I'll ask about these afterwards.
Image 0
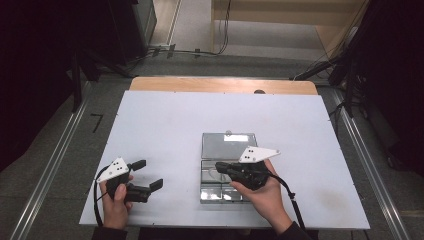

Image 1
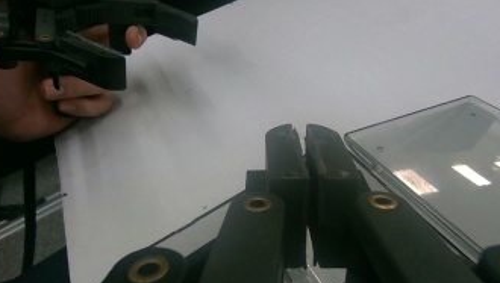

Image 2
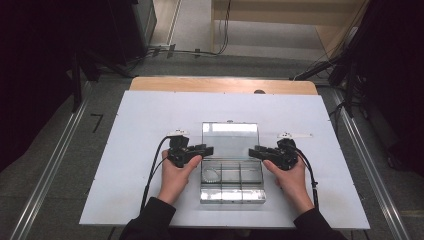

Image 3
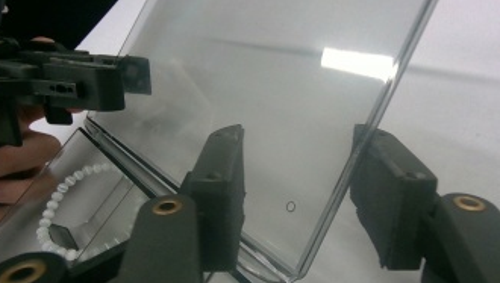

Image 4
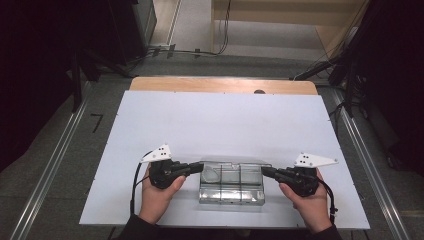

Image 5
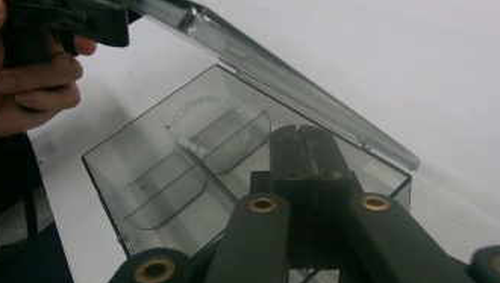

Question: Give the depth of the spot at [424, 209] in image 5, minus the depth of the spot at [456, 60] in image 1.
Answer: -9.6 cm

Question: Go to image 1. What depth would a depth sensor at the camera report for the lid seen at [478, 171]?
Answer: 19.2 cm

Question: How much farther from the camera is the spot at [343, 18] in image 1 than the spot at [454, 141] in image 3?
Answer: 23.7 cm

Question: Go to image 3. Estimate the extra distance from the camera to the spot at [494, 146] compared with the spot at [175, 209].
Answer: 4.4 cm

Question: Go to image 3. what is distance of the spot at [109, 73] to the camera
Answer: 17.8 cm

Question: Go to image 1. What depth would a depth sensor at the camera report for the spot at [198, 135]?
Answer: 27.8 cm

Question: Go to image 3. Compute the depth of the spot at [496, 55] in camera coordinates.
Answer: 13.0 cm

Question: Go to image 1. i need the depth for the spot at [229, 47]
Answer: 36.9 cm

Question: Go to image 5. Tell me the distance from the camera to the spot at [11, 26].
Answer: 24.4 cm

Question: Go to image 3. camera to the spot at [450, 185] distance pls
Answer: 11.3 cm

